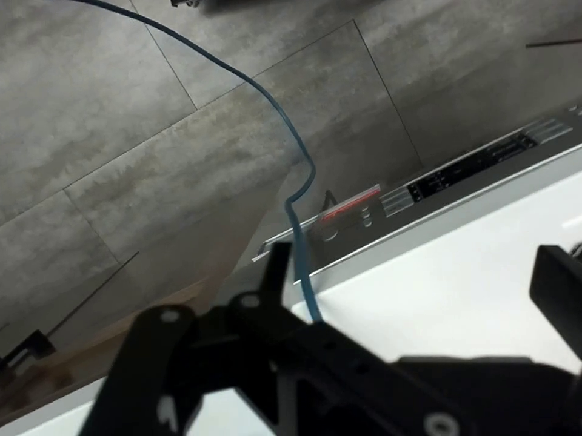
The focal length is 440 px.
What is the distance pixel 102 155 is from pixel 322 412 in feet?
4.371

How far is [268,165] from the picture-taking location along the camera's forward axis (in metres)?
1.237

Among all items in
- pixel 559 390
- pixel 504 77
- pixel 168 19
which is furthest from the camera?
pixel 168 19

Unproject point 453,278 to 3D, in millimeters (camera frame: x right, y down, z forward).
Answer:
(129, 48, 345)

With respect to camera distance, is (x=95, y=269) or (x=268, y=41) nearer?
(x=268, y=41)

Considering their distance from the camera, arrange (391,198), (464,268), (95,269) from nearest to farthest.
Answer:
1. (464,268)
2. (391,198)
3. (95,269)

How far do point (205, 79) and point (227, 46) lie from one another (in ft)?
0.329

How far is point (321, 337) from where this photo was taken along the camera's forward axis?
0.314ft

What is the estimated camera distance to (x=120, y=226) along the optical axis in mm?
1353

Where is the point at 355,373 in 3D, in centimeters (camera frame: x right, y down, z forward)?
(1.2, 3.0, 8.5)

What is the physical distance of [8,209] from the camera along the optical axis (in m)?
1.385

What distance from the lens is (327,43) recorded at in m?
1.106

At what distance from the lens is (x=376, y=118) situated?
1.146m

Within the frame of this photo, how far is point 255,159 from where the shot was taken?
1.236 meters

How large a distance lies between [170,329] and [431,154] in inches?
44.62

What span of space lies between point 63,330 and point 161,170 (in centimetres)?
54.6

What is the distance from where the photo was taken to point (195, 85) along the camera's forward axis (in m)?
1.195

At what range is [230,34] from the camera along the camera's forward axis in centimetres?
113.7

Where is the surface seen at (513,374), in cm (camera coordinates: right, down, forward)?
(4.7, 3.3, 9.0)

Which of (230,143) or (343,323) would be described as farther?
(230,143)

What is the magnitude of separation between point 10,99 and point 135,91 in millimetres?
351

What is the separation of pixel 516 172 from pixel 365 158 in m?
0.845

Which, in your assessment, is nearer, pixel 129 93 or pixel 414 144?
pixel 414 144
